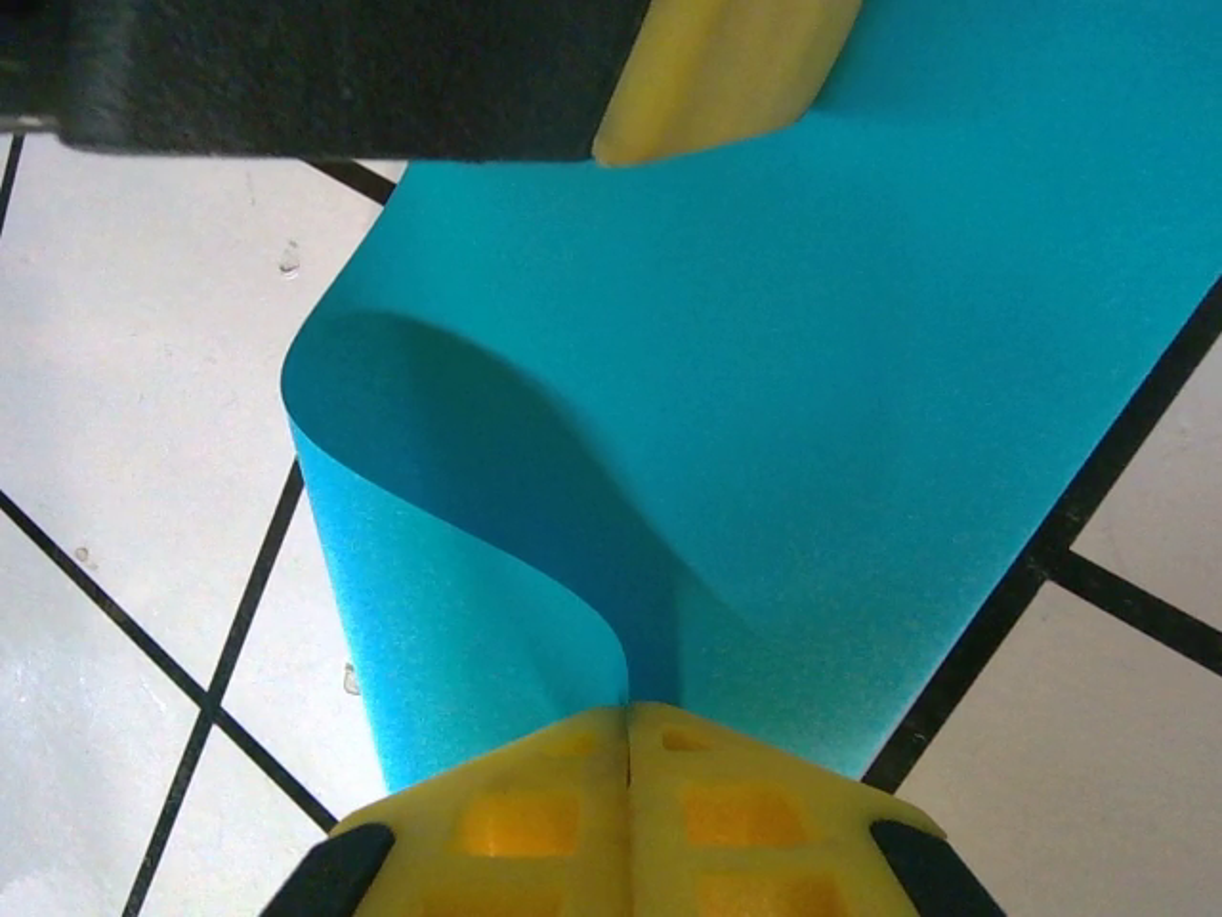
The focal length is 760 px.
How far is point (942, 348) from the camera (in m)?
0.085
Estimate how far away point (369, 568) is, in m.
0.113
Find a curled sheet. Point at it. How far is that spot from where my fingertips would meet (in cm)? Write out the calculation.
Where the fingertips would meet: pixel (627, 745), depth ≈ 9.3 cm
Curled sheet: pixel (707, 430), depth ≈ 9.6 cm
Forward = object depth - fingertip depth = 9.6 - 9.3 = 0.3 cm
Right of the fingertips ≈ 1.0 cm
Down from the fingertips ≈ -3.9 cm
Straight-line distance = √(forward² + right² + down²) = √(0.3² + 1.0² + (-3.9)²) = 4.0 cm
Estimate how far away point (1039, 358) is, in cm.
8.2
